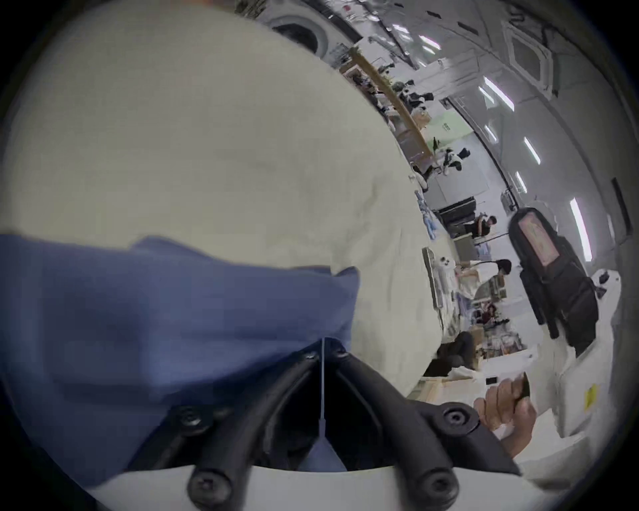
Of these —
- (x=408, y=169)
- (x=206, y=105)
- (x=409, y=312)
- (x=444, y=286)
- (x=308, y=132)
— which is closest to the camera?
(x=206, y=105)

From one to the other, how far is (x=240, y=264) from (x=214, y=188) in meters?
0.057

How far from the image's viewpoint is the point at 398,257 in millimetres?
303

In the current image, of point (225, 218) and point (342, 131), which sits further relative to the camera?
point (342, 131)

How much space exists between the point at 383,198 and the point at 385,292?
0.604ft

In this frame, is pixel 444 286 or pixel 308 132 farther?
pixel 444 286

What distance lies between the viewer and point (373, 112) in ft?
2.157

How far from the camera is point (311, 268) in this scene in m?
0.159

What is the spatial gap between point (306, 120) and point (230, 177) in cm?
17.2

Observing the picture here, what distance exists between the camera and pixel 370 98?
3682 millimetres

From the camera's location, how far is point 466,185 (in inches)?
137.33

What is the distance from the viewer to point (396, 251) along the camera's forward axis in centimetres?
30.3

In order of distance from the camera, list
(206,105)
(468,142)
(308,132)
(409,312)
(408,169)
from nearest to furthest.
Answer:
1. (206,105)
2. (308,132)
3. (409,312)
4. (408,169)
5. (468,142)

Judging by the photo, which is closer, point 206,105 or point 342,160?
point 206,105

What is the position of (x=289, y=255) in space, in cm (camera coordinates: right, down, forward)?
(-2.4, 0.0, 14.6)

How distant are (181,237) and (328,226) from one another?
0.135 metres

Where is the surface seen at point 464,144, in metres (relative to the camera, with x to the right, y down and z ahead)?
(3.586, -2.783, 3.264)

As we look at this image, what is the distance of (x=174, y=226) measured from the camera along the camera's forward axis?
0.089 metres

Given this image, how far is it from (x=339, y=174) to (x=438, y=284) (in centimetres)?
44.0

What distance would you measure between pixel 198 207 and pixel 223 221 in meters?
0.020

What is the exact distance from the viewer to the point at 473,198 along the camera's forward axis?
11.551 ft

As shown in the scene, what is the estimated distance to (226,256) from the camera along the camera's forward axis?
109 millimetres

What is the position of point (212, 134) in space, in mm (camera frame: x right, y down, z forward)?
(-87, -98, 117)
